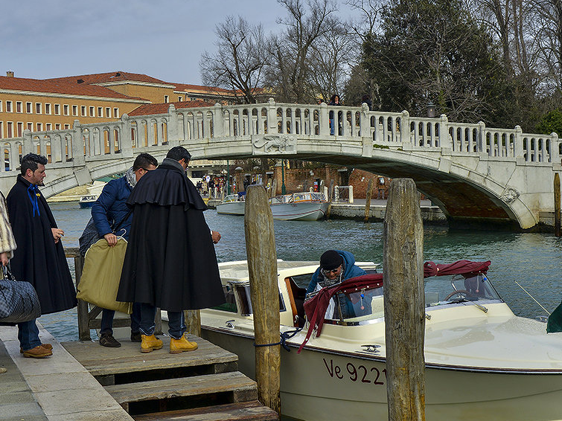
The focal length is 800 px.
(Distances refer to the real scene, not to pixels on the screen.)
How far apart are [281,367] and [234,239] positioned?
17.2m

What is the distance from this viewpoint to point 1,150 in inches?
616

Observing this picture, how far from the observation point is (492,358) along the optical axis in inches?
189

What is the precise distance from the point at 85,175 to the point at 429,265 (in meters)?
11.8

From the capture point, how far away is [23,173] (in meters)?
4.87

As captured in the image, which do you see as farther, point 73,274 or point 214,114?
point 214,114

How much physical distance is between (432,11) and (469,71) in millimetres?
2421

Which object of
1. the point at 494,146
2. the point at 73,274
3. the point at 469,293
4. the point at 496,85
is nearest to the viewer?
the point at 469,293

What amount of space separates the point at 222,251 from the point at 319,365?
13.7m

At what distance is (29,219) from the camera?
4.87 metres

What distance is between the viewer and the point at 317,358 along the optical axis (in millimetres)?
5416

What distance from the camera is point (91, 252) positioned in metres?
5.22

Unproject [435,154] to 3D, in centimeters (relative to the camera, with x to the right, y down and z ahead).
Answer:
(362, -131, 1854)

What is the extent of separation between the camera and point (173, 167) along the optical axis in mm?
4906

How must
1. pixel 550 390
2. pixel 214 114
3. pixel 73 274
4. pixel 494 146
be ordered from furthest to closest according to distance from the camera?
pixel 494 146
pixel 214 114
pixel 73 274
pixel 550 390

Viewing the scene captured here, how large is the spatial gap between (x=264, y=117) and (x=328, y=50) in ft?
73.1

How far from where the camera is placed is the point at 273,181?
134ft

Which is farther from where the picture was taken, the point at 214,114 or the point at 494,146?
the point at 494,146

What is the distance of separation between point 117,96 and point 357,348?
73416 millimetres

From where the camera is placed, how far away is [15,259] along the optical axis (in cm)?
489

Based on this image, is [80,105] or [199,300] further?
[80,105]

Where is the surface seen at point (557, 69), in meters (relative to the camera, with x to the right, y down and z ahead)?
(11.74, -5.98, 33.49)

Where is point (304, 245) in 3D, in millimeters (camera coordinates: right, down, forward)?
(595, 878, 19849)
